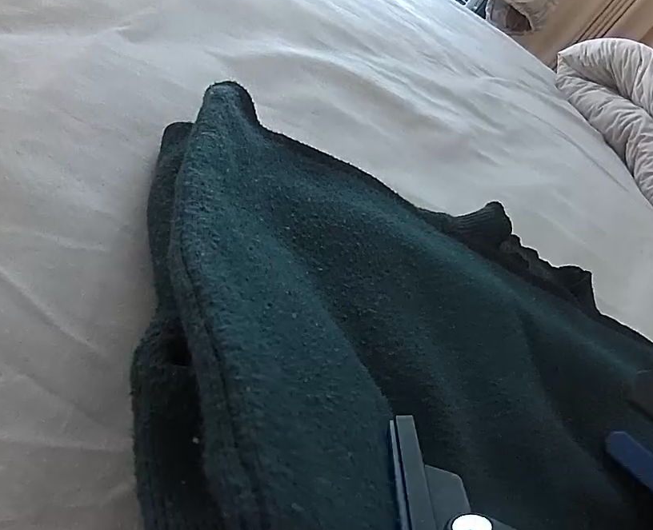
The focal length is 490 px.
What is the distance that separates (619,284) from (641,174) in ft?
2.530

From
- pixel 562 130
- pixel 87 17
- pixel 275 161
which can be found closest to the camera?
pixel 275 161

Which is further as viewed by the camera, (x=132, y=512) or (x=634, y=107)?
(x=634, y=107)

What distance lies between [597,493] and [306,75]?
1.248 ft

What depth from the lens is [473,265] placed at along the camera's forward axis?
29.9cm

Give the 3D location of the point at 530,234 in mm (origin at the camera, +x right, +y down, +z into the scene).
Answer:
(190, -31, 437)

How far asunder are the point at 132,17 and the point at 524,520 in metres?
0.421

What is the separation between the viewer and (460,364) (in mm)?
228

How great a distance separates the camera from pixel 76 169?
0.214 meters

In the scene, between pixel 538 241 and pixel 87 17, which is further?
pixel 538 241

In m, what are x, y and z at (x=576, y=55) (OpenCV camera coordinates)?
(0.757, -0.672, 1.301)

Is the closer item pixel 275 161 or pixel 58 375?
pixel 58 375

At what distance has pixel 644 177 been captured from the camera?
1053mm

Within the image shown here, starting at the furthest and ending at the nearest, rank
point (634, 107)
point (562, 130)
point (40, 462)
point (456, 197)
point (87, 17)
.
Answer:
1. point (634, 107)
2. point (562, 130)
3. point (456, 197)
4. point (87, 17)
5. point (40, 462)

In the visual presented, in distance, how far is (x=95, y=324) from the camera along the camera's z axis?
0.171 metres

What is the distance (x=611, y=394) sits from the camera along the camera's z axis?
0.294m

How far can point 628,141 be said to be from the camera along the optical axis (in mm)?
1119

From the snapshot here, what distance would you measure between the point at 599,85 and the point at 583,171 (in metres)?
0.748

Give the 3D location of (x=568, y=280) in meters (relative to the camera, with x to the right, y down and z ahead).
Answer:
(0.205, 0.011, 0.386)

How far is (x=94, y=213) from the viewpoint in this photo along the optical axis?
204 millimetres

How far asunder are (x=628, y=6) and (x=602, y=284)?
2.309 metres

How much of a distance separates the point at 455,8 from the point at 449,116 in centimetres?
99.7

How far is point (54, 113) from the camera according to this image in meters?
0.229
